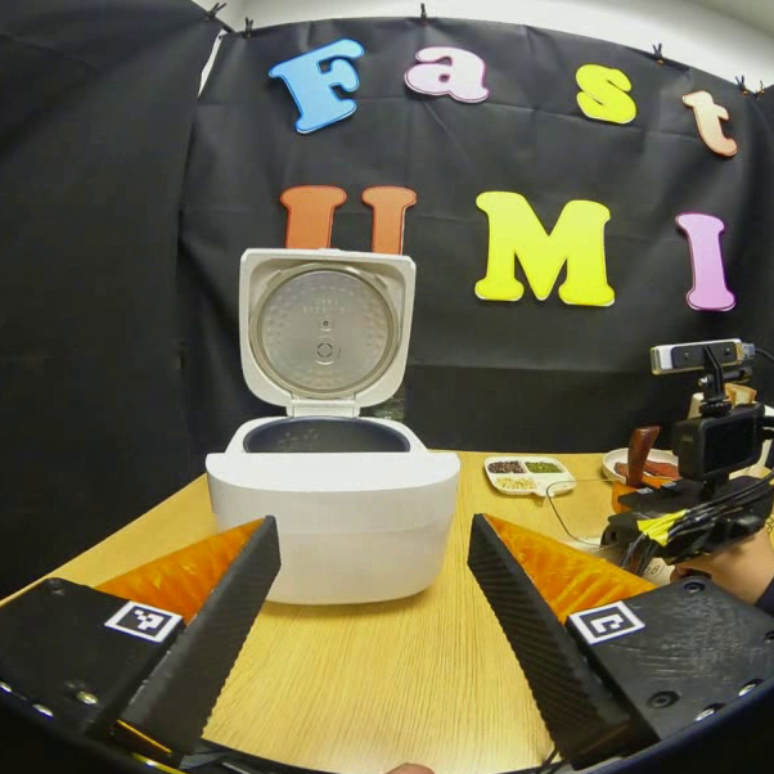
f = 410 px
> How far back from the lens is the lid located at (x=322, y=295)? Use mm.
511
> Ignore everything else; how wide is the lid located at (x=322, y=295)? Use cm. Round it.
22
